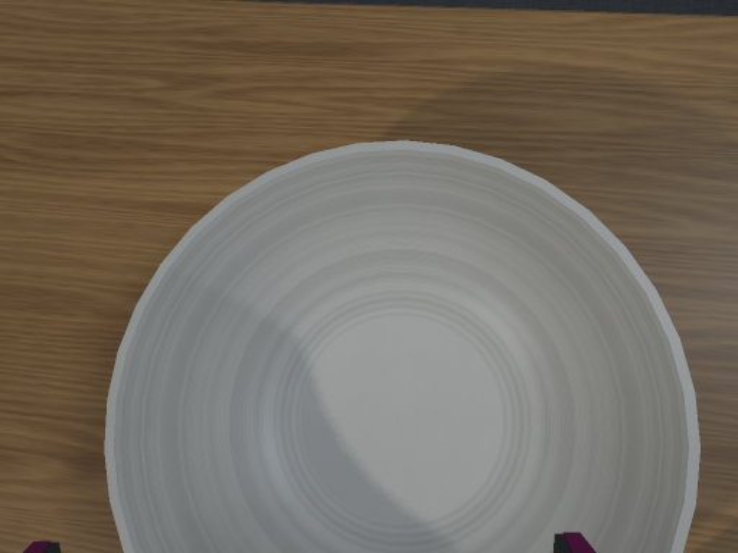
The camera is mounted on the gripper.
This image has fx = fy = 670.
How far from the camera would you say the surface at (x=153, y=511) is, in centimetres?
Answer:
~20.9cm.
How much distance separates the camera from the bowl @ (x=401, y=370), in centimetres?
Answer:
~24.6cm.
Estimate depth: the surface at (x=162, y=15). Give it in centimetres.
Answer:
~29.1cm.
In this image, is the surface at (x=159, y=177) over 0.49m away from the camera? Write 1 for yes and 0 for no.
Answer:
0
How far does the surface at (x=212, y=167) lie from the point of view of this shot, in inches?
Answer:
~10.8in.
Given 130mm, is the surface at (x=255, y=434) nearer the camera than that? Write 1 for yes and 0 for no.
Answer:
0
